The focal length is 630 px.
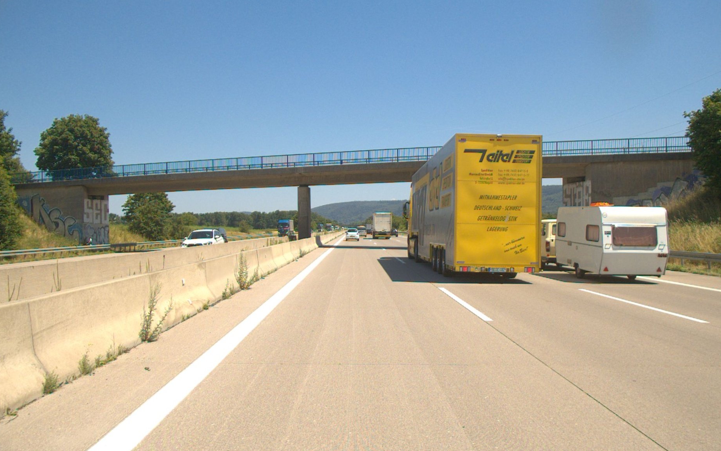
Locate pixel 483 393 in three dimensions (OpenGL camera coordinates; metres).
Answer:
(1.14, -1.48, -5.84)

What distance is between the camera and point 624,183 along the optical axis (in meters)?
43.4

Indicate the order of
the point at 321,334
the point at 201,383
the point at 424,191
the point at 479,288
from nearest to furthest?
the point at 201,383 → the point at 321,334 → the point at 479,288 → the point at 424,191

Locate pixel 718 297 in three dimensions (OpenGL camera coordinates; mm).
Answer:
(8239, -1581, -14388)

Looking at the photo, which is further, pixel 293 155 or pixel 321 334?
pixel 293 155

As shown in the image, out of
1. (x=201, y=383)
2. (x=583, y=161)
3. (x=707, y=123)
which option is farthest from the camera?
(x=583, y=161)

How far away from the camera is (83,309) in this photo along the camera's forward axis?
7.03 m

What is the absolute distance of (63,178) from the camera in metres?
60.0

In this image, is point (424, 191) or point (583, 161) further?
point (583, 161)

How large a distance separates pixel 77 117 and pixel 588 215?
6504 centimetres

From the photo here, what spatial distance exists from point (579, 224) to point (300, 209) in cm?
3508

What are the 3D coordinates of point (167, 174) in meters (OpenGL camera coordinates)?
(-19.36, 4.88, -63.30)

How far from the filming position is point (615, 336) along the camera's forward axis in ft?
29.7

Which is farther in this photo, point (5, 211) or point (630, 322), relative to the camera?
point (5, 211)

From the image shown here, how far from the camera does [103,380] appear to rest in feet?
20.9

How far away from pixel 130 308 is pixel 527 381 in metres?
5.24

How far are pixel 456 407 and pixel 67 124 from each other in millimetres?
74236

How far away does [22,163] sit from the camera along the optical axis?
239ft

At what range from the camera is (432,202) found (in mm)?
23705

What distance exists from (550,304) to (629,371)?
6164mm

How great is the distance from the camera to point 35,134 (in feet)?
230

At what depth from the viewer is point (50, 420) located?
16.3 ft

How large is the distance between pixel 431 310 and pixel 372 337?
3186 mm
